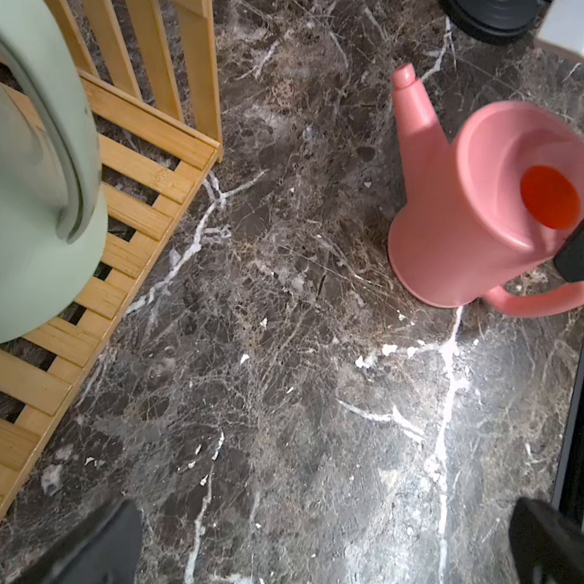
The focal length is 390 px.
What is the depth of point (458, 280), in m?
0.27
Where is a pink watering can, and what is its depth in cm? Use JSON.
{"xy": [468, 202], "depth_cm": 21.8}
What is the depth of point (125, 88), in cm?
29.7
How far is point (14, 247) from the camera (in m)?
0.20
